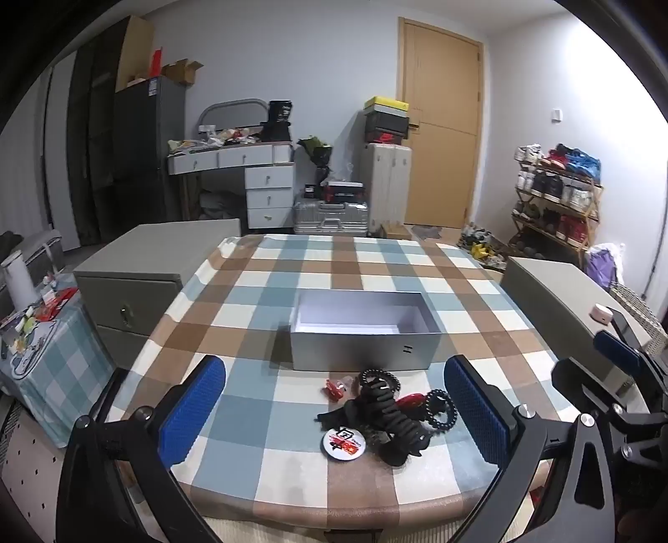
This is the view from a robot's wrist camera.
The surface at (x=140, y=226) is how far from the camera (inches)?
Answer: About 27.5 inches from the camera.
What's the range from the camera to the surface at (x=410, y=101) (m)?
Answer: Depth: 1.776 metres.
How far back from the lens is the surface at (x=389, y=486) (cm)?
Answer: About 18.3 centimetres.
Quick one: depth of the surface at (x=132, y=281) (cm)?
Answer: Roughly 42.4 centimetres from the viewpoint.
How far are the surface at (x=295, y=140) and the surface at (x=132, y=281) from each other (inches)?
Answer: 75.3 inches or so.
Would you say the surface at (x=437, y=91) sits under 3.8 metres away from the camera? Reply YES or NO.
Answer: YES
